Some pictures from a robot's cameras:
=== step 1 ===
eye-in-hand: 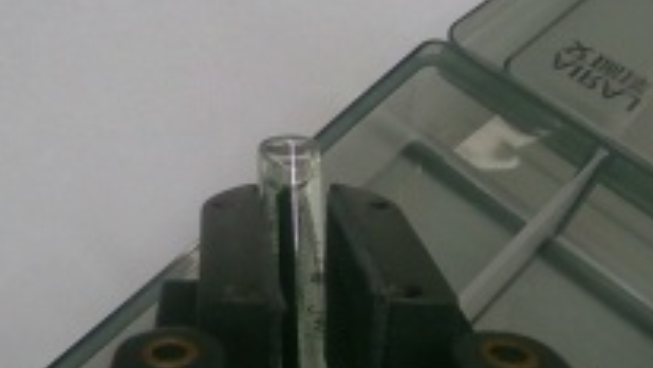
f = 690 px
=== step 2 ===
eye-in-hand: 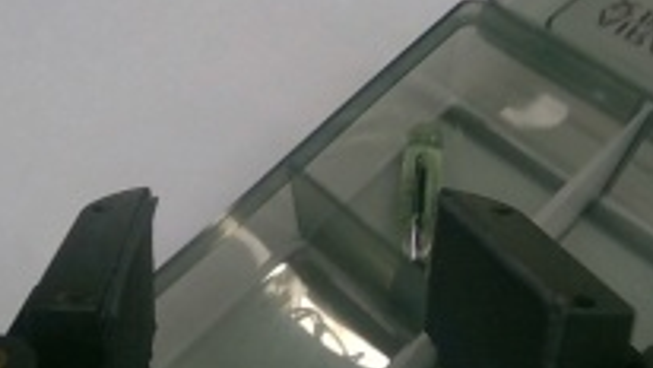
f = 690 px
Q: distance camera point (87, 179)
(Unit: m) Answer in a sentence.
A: It's about 0.205m away.
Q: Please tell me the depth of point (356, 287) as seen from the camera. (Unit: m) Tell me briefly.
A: About 0.182m from the camera.
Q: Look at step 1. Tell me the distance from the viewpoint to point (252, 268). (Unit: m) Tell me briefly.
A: 0.082m or so.
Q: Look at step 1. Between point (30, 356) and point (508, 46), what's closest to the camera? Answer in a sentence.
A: That would be point (30, 356).
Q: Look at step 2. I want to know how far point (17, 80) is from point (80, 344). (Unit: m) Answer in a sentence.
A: It comes to 0.183m.
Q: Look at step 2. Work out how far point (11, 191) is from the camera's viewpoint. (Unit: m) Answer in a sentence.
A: It's 0.204m away.
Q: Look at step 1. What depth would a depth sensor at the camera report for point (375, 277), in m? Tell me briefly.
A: 0.080m from the camera.
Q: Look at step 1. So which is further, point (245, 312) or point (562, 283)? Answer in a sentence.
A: Point (562, 283) is deeper.
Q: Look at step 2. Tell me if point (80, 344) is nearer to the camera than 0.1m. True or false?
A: true
